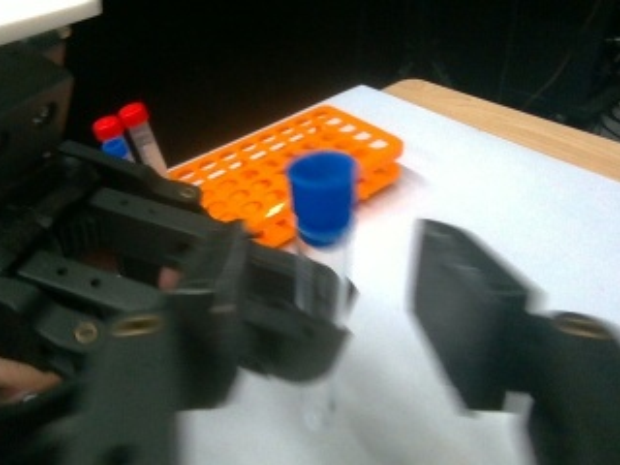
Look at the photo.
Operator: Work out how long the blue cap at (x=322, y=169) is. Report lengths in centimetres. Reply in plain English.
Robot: I make the blue cap at (x=322, y=169) about 1.8 centimeters.
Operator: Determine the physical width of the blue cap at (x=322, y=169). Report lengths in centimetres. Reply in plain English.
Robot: Approximately 1.1 centimeters.
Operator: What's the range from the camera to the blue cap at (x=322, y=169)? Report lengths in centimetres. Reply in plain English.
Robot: The blue cap at (x=322, y=169) sits about 7.7 centimeters away.
